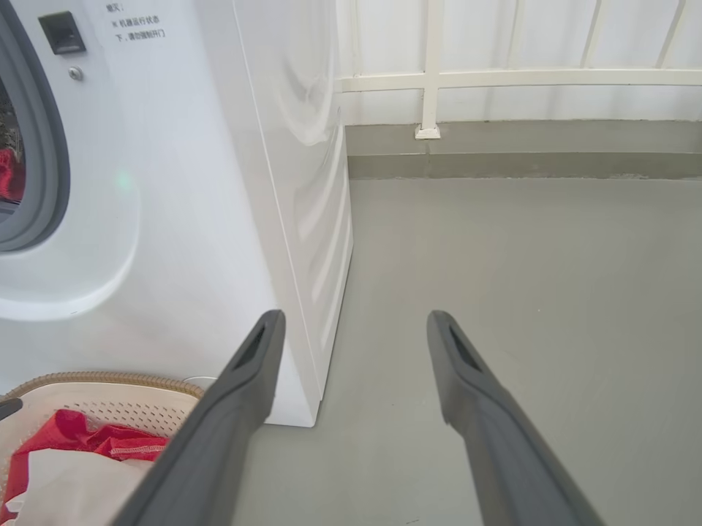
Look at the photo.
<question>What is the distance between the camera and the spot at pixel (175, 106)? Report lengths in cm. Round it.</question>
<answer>22 centimetres.</answer>
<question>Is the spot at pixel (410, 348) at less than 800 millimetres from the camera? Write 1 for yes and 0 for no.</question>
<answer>1</answer>
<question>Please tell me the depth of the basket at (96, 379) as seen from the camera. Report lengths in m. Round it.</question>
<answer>0.42 metres.</answer>
